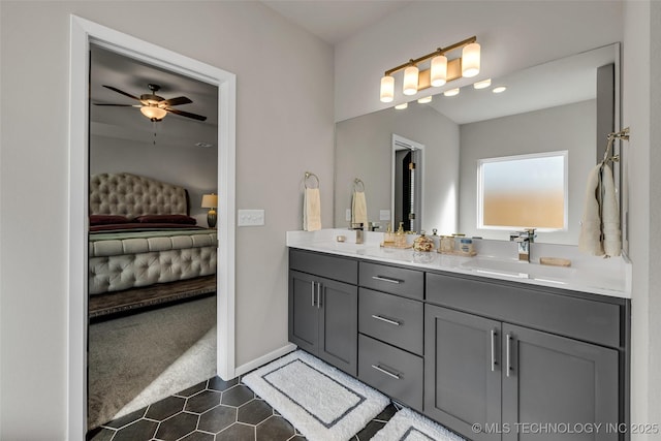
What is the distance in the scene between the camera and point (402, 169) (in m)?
2.23

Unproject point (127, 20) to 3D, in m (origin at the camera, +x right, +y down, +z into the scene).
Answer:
(-1.08, -1.07, 1.52)

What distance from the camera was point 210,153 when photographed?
604 centimetres

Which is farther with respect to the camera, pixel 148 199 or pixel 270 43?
pixel 148 199

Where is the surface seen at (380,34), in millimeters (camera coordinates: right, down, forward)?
(405, -1503, 2305)

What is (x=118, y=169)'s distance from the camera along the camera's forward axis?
4.97m

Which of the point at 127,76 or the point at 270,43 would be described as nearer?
the point at 270,43

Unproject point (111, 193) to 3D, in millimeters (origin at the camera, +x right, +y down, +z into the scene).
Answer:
(-3708, -454, 4816)

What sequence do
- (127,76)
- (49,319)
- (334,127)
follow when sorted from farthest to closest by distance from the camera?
1. (127,76)
2. (334,127)
3. (49,319)

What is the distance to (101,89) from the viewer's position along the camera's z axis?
362 cm

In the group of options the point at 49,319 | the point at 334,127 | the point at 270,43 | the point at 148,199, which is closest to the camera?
the point at 49,319

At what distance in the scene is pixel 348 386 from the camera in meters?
1.84

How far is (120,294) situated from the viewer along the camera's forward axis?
325cm

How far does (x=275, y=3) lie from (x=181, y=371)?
277 cm

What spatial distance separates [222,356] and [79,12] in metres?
2.07

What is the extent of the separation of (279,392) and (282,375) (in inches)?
7.7

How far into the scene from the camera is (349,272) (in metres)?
1.88

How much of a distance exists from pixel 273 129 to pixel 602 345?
2.17 metres

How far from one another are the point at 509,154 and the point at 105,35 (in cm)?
233

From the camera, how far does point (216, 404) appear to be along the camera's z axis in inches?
67.4

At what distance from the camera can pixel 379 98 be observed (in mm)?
2342

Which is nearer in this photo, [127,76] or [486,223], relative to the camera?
[486,223]

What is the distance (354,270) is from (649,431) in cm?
134
